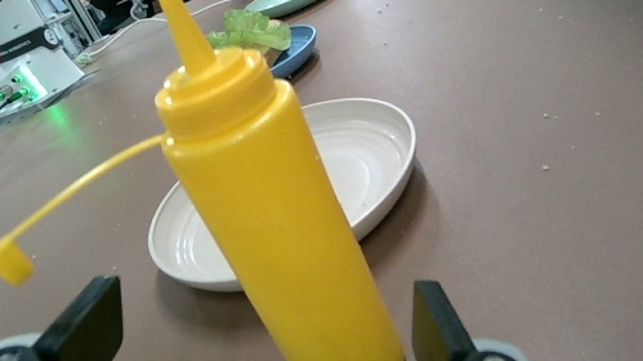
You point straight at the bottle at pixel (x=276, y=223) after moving 2 millimetres to the right and 23 millimetres up.
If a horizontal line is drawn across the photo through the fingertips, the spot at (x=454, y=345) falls below it.
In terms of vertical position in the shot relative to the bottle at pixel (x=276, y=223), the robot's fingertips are further down.
